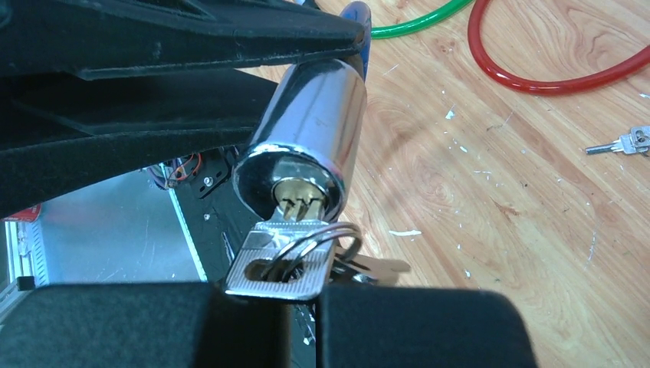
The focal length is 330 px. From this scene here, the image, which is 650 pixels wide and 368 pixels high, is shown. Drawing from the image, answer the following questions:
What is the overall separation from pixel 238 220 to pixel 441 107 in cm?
29.5

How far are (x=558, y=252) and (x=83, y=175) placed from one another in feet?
1.136

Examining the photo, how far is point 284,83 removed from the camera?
8.9cm

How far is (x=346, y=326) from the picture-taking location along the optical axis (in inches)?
1.21

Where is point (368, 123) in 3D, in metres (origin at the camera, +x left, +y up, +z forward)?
(-0.056, 0.070, 0.398)

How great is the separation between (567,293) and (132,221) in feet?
1.943

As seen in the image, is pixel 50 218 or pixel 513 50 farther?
pixel 50 218

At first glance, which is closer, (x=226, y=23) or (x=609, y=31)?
(x=226, y=23)

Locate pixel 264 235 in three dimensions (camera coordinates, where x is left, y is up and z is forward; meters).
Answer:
(0.012, -0.011, 0.070)

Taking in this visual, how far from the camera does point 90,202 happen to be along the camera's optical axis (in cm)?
61.3

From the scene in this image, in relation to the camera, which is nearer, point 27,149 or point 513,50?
point 27,149

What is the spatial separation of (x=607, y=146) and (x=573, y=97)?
5.4cm

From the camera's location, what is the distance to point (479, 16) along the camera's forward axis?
0.360m

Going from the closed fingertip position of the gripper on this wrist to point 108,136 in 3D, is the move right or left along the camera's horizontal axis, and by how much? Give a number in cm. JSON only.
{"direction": "left", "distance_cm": 4.7}

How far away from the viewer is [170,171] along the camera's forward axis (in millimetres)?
528

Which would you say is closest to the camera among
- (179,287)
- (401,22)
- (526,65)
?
(179,287)

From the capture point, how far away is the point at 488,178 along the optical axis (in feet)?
1.074

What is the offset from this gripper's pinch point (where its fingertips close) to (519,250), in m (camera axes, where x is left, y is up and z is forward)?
(-0.189, -0.044, 0.154)

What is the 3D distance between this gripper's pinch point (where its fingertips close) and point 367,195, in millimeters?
238

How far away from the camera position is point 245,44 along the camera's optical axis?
0.078 m

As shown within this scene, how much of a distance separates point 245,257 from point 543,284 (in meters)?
0.317

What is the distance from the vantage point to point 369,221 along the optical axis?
372mm

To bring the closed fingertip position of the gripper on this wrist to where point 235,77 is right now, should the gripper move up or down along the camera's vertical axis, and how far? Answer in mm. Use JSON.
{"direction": "up", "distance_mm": 56}

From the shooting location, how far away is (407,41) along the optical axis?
39.7 cm

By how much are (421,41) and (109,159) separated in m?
0.385

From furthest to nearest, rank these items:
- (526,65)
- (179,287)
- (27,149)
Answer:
(526,65)
(27,149)
(179,287)

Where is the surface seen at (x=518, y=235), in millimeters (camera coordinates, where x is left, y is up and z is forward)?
(-184, -50, 306)
